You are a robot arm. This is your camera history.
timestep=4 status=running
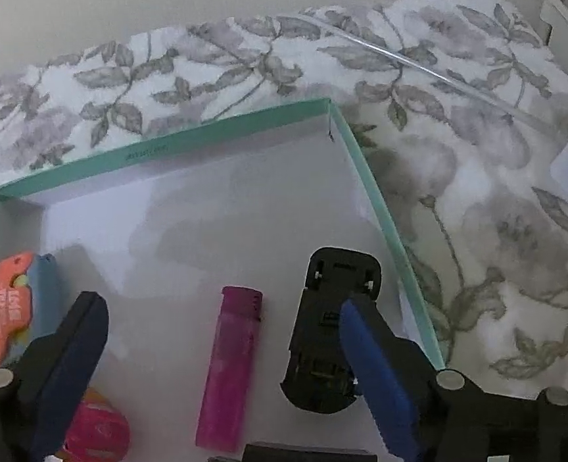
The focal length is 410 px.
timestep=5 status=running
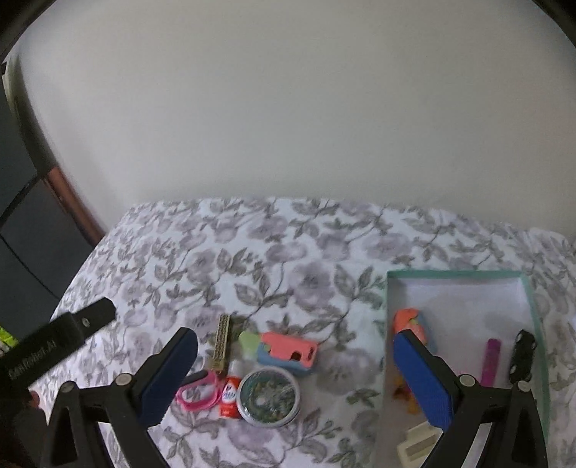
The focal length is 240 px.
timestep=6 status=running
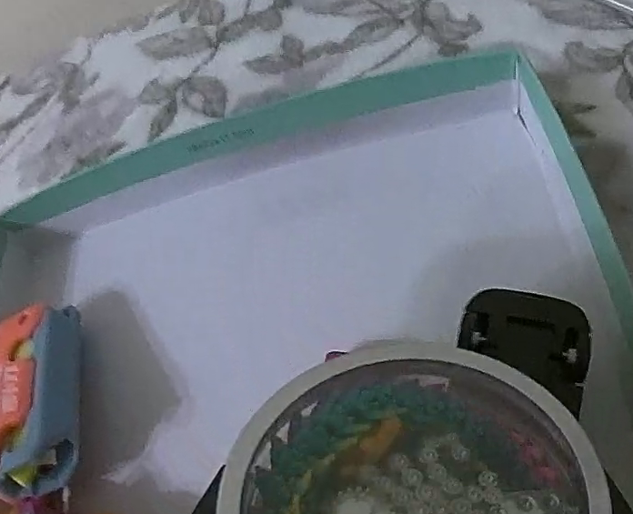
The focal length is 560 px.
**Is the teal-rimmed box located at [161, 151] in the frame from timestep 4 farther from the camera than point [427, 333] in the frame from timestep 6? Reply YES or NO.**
YES.

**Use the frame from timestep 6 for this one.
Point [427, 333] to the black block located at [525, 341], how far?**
0.041 metres.

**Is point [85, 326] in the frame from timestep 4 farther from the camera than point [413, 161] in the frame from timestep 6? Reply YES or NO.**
NO.

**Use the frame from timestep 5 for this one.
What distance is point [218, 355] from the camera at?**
0.256 metres.

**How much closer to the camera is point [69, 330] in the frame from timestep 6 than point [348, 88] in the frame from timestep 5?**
0.130 metres.

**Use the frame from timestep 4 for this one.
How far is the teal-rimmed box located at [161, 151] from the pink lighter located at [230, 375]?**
0.135 metres.

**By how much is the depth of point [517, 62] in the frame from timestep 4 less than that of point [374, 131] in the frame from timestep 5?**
0.073 metres.

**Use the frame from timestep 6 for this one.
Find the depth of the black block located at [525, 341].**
0.133 metres.

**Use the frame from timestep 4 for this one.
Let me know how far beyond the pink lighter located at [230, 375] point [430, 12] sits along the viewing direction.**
0.134 metres.

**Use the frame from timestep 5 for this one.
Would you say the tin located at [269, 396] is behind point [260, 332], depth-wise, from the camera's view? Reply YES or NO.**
NO.

